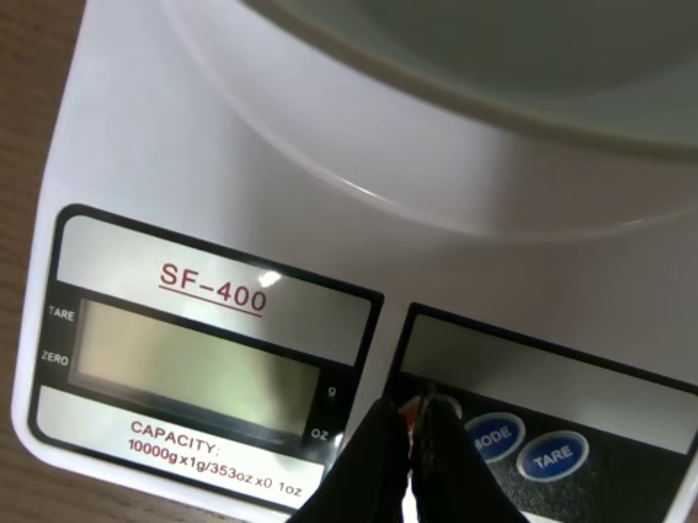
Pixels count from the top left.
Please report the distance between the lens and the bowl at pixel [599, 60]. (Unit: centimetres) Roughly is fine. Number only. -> 10
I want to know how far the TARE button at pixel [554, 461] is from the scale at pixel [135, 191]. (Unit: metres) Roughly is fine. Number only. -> 0.10
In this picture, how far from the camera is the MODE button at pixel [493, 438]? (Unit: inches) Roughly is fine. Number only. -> 4
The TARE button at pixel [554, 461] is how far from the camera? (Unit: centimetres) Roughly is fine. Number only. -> 10
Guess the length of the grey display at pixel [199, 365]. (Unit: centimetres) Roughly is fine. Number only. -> 5
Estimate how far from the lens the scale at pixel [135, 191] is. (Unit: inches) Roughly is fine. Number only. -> 4
